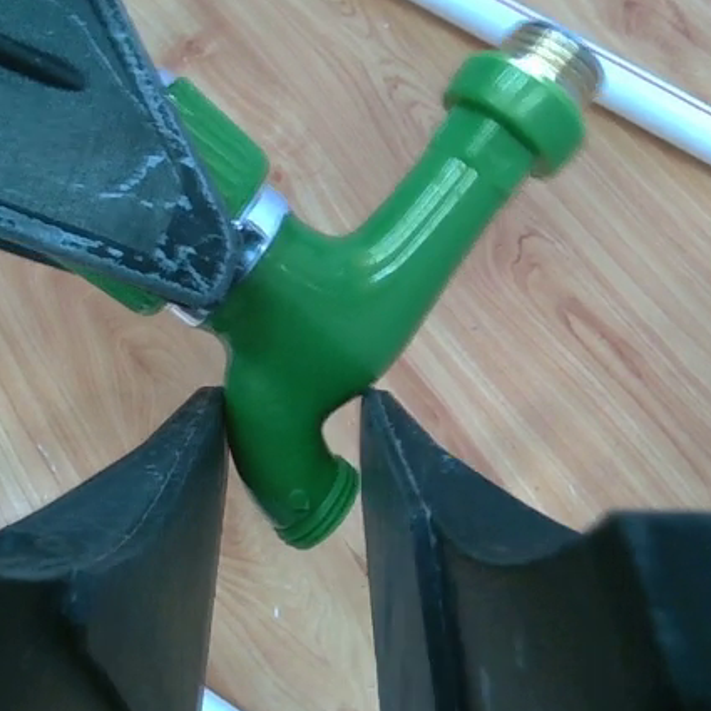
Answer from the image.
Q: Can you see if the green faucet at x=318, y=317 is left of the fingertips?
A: No.
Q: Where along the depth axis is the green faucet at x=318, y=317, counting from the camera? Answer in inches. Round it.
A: ~5 inches.
